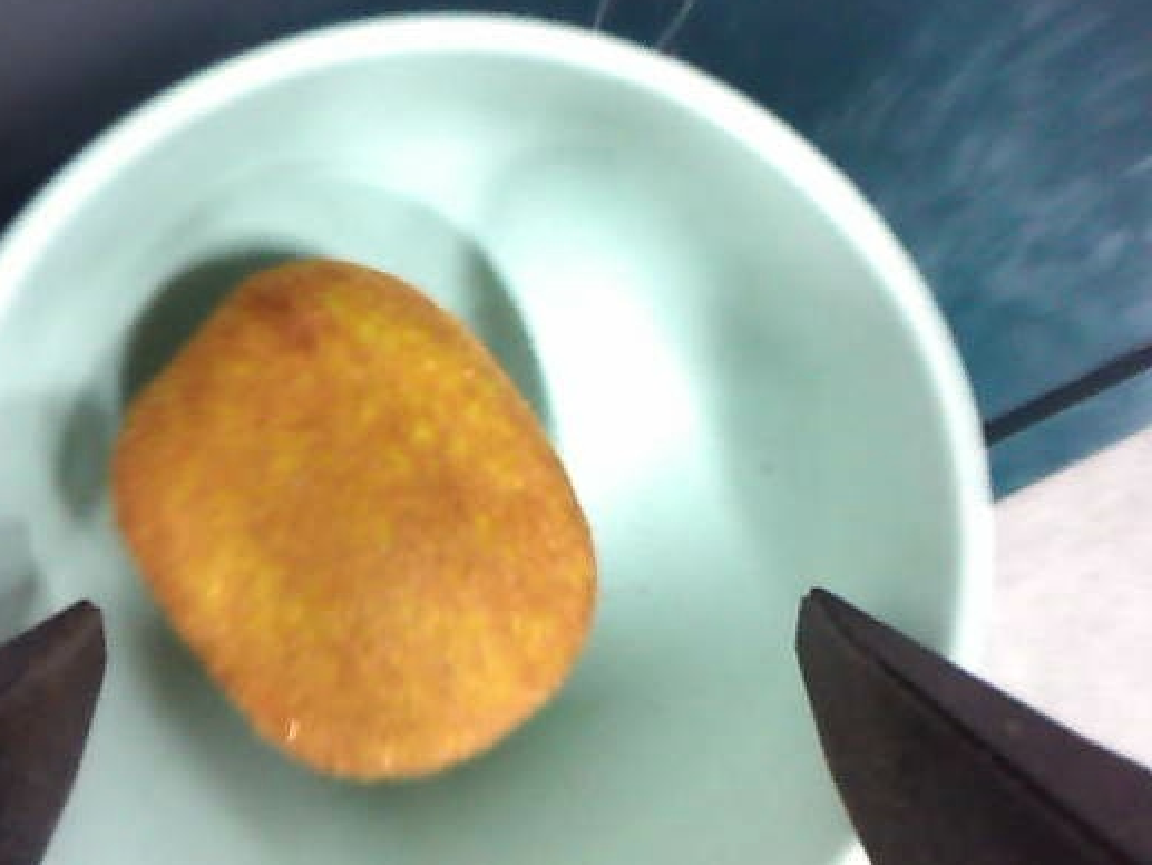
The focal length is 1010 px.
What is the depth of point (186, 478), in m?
0.129
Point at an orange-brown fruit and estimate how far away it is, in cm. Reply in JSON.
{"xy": [353, 513], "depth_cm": 12.6}
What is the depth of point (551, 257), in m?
0.168
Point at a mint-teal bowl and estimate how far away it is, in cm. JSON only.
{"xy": [774, 400], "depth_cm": 16.0}
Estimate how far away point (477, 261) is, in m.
0.169
